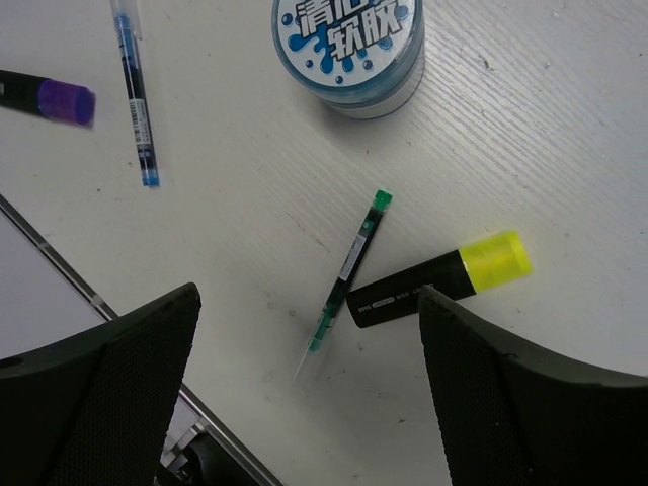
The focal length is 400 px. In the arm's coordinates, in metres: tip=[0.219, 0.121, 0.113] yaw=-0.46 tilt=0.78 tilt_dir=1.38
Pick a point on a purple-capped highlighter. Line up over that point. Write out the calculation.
Purple-capped highlighter: at (55, 100)
Where the gripper would land: (354, 255)
Error right in the picture ≈ -0.208 m
Error up in the picture ≈ 0.099 m
Picture right, in the arm's axes = (cos(yaw), sin(yaw)) = (cos(-0.46), sin(-0.46)) = (0.896, -0.444)
Picture up, in the arm's axes = (-sin(yaw), cos(yaw)) = (0.444, 0.896)
Move = error right × picture right + error up × picture up = -0.208 × (0.896, -0.444) + 0.099 × (0.444, 0.896) = (-0.142, 0.181) m
New position = tip + move = (0.219, 0.121) + (-0.142, 0.181) = (0.077, 0.302) m
Length of the move = √((-0.142)² + 0.181²) = 0.230 m
Lined up before the move (within 0.02 m)? 0.230 ≥ 0.02, so no
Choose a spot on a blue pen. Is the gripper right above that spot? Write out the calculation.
Blue pen: at (123, 22)
Where the gripper would land: (354, 255)
Error right in the picture ≈ -0.157 m
Error up in the picture ≈ 0.148 m
Picture right, in the arm's axes = (cos(yaw), sin(yaw)) = (cos(-0.46), sin(-0.46)) = (0.896, -0.444)
Picture up, in the arm's axes = (-sin(yaw), cos(yaw)) = (0.444, 0.896)
Move = error right × picture right + error up × picture up = -0.157 × (0.896, -0.444) + 0.148 × (0.444, 0.896) = (-0.075, 0.202) m
New position = tip + move = (0.219, 0.121) + (-0.075, 0.202) = (0.144, 0.323) m
Length of the move = √((-0.075)² + 0.202²) = 0.215 m
Lined up (within 0.02 m)? 0.215 ≥ 0.02, so no
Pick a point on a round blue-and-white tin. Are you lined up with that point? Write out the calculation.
Round blue-and-white tin: at (354, 51)
Where the gripper would land: (354, 255)
Error right in the picture ≈ 0.011 m
Error up in the picture ≈ 0.096 m
Picture right, in the arm's axes = (cos(yaw), sin(yaw)) = (cos(-0.46), sin(-0.46)) = (0.896, -0.444)
Picture up, in the arm's axes = (-sin(yaw), cos(yaw)) = (0.444, 0.896)
Move = error right × picture right + error up × picture up = 0.011 × (0.896, -0.444) + 0.096 × (0.444, 0.896) = (0.052, 0.081) m
New position = tip + move = (0.219, 0.121) + (0.052, 0.081) = (0.271, 0.202) m
Length of the move = √(0.052² + 0.081²) = 0.096 m
Lined up (within 0.02 m)? 0.096 ≥ 0.02, so no
